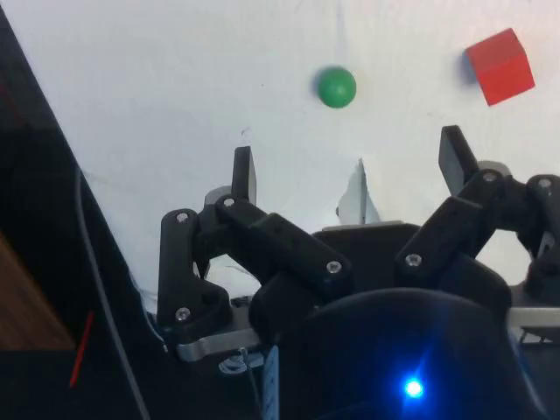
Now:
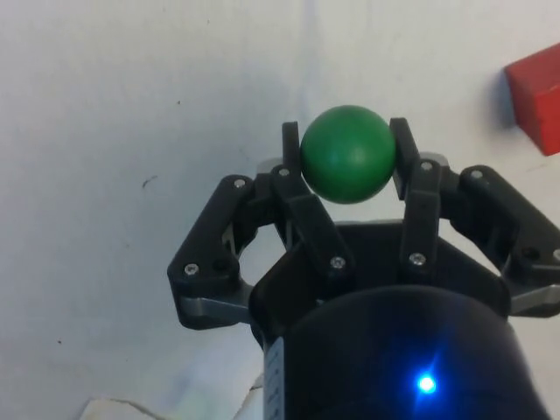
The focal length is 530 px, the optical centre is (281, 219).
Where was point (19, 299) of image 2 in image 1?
[163, 206]
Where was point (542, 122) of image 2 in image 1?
[482, 88]
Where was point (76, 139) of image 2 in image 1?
[199, 110]
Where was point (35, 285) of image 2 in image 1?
[173, 197]
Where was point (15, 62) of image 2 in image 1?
[164, 69]
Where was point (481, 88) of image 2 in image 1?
[451, 62]
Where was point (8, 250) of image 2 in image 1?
[157, 177]
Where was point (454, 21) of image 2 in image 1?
[429, 25]
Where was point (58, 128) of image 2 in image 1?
[188, 104]
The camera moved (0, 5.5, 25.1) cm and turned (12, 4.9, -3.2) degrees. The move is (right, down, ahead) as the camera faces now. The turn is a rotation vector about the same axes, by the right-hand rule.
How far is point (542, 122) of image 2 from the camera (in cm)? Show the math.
Match in image 1: (482, 88)
Lens distortion: small
Without the rotation = (482, 88) rotated by (-12, -4.9, 3.2) degrees = (431, 213)
Shift in x = 431 − 542 = -111 px
Pixels from centre = 431 − 281 = 150 px
Depth = (focal length × move right − pixels from centre × move ahead) ÷ shift = (530 × 0 − 150 × 25.1) ÷ (-111) = (0 − 3765) ÷ (-111) = -3765 ÷ (-111) = 33.9 cm
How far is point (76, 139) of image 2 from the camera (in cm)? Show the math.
Match in image 1: (199, 110)
Lens distortion: small
Without the rotation = (199, 110) rotated by (-12, -4.9, 3.2) degrees = (157, 216)
Shift in x = 157 − 76 = 81 px
Pixels from centre = 157 − 281 = -124 px
Depth = (focal length × move right − pixels from centre × move ahead) ÷ shift = (530 × 0 − (-124) × 25.1) ÷ 81 = (0 − (-3112.4)) ÷ 81 = 3112.4 ÷ 81 = 38.4 cm
